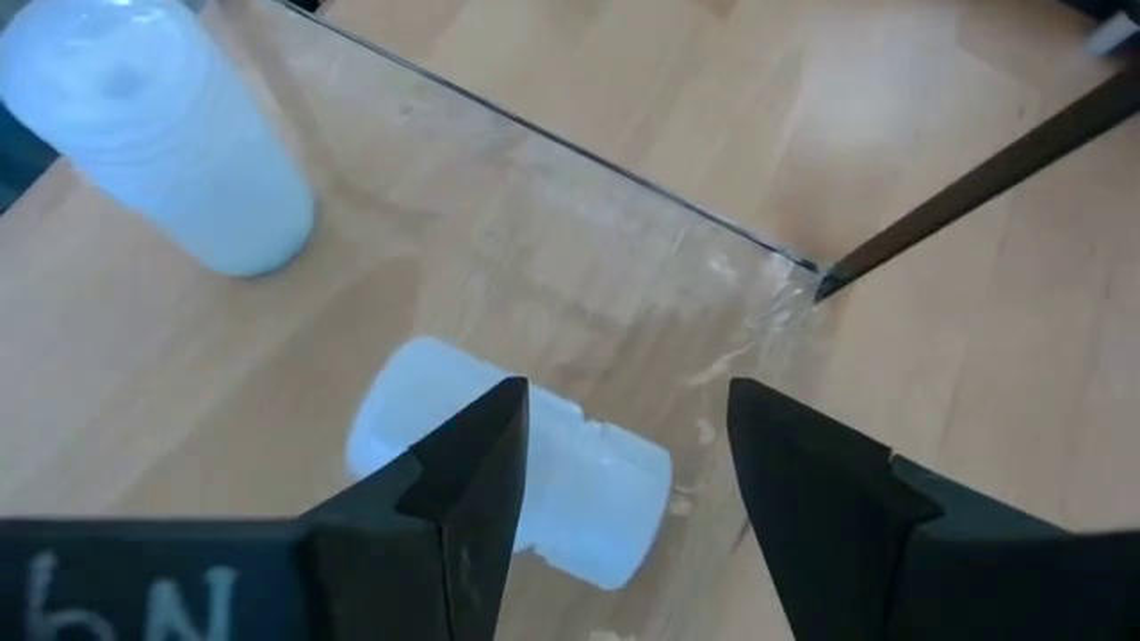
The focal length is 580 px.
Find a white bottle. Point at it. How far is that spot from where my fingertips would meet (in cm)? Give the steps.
Where the fingertips would meet: at (624, 419), depth ≈ 10.9 cm
White bottle: at (120, 82), depth ≈ 9.1 cm
Ahead = object depth - fingertip depth = 9.1 - 10.9 = -1.8 cm
Right of the fingertips ≈ -8.2 cm
Down from the fingertips ≈ -5.6 cm
Distance = sqrt(ahead^2 + right^2 + down^2) = sqrt((-1.8)^2 + (-8.2)^2 + (-5.6)^2) = 10.1 cm
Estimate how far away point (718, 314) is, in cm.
15.9
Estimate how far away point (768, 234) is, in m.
0.220
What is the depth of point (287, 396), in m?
0.138
